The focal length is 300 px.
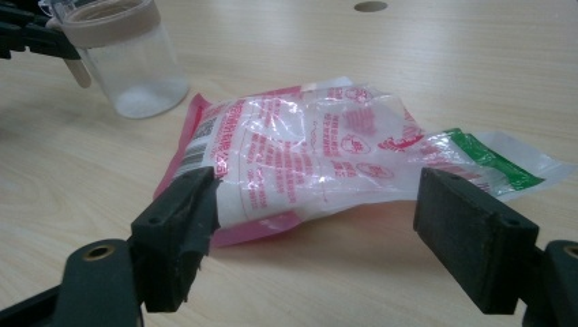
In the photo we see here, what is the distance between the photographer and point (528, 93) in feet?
0.834

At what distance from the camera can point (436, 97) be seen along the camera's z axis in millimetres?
265

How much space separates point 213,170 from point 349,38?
33.7 centimetres

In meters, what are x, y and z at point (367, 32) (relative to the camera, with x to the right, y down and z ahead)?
(0.102, -0.171, 0.384)

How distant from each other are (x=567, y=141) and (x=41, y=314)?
0.294m

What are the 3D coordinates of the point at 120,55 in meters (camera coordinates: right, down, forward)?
(-0.146, -0.094, 0.255)

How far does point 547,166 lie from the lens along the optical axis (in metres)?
0.137

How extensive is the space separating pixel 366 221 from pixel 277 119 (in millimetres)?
87

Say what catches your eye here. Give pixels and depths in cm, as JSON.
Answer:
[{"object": "jar", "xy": [127, 57], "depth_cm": 25.8}, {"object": "bag", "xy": [306, 149], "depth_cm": 18.4}]

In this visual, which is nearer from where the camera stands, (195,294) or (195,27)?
(195,294)

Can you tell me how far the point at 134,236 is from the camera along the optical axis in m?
0.065

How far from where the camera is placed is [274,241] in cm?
18.2

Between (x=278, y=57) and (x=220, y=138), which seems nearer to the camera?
(x=220, y=138)

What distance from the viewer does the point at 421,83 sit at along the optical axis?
0.933ft

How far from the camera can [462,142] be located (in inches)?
6.98

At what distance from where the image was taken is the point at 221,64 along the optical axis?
0.368m

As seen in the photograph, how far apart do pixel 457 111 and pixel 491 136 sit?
0.083 meters
